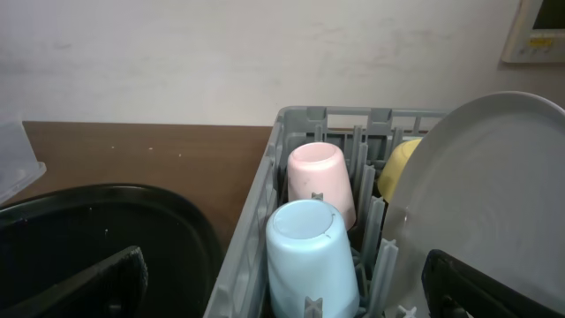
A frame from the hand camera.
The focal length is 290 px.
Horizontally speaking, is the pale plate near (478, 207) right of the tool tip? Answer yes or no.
Yes.

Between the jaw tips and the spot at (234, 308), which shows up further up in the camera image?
The jaw tips.

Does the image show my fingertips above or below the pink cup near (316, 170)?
Below.

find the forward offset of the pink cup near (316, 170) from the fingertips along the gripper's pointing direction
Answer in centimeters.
17.4 centimeters.

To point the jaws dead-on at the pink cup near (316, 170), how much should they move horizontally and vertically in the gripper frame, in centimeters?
Right by 3.4 centimeters, down by 5.4 centimeters.

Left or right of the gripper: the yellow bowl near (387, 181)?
Right.

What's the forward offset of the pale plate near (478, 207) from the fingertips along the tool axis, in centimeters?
10.0 centimeters.

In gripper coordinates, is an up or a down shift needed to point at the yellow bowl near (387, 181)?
Down.

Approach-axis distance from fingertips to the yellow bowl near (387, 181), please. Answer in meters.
0.211 meters.

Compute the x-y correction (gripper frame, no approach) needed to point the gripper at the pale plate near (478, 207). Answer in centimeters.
Right by 14.1 centimeters, down by 4.5 centimeters.

